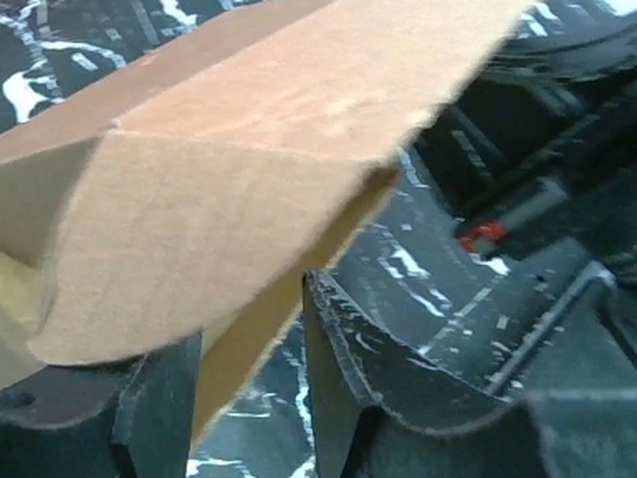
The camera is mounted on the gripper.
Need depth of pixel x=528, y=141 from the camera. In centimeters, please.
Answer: ~23.1 centimetres
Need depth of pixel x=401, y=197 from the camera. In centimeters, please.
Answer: ~36.0 centimetres
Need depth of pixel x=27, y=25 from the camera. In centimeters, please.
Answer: ~27.3 centimetres
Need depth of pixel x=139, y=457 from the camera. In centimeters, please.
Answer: ~6.7 centimetres
